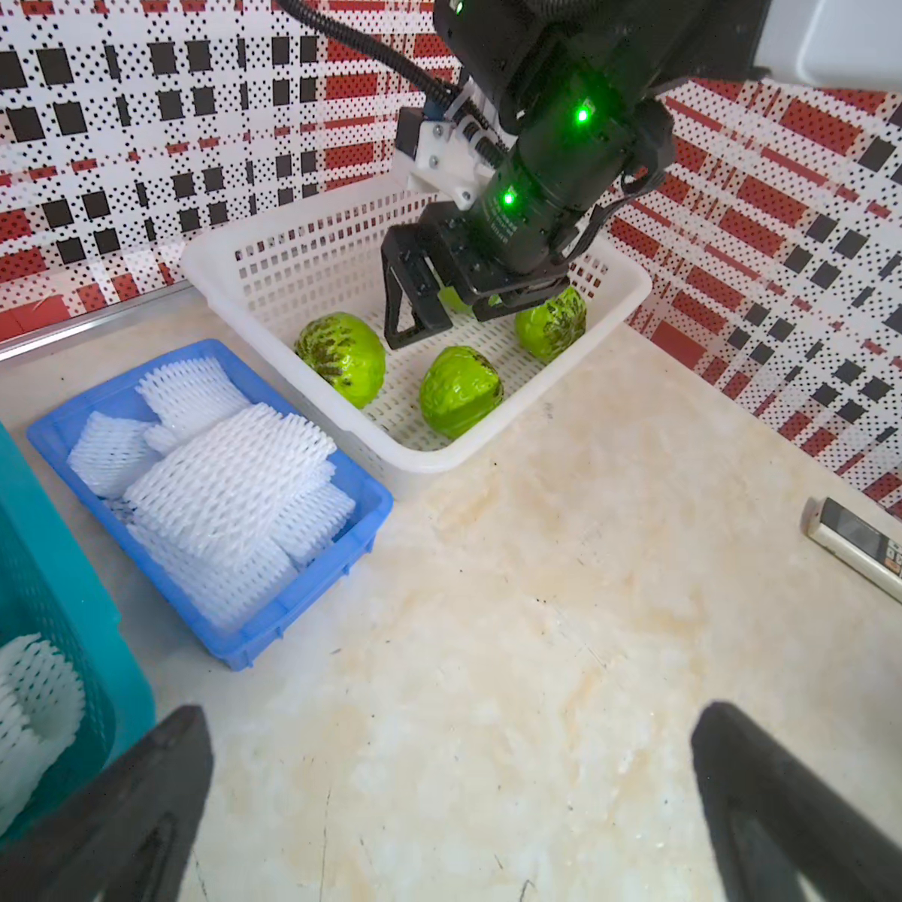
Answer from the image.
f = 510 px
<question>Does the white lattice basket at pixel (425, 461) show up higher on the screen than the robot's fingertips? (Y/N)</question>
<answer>Y.</answer>
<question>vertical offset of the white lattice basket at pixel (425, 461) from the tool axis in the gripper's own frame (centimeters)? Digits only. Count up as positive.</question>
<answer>-5.5</answer>
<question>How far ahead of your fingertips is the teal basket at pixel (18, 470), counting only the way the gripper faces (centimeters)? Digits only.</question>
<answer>15.2</answer>
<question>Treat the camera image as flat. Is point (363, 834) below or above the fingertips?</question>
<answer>Below.</answer>
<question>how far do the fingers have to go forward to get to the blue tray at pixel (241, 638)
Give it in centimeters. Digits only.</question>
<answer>13.1</answer>
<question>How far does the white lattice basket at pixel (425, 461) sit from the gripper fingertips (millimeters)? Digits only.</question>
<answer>209</answer>
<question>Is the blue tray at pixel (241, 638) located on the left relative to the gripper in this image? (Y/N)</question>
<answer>Y.</answer>
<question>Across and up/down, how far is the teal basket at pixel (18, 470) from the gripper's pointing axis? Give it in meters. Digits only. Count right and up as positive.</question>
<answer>-0.210, -0.033</answer>
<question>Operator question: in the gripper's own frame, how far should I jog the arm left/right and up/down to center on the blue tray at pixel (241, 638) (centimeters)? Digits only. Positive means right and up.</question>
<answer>-10.9, -11.5</answer>
